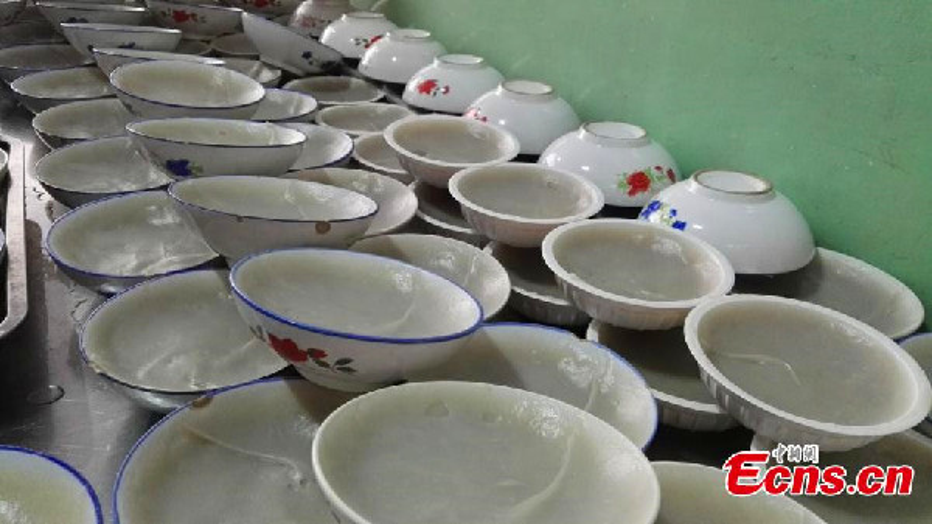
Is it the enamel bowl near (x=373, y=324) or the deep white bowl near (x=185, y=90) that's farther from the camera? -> the deep white bowl
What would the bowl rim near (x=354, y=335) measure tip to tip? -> 17.7 centimeters
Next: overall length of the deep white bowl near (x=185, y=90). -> 17.0 centimeters
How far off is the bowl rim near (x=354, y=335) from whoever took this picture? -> 82.9 centimeters
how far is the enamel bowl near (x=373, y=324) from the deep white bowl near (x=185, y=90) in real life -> 56.5 centimeters
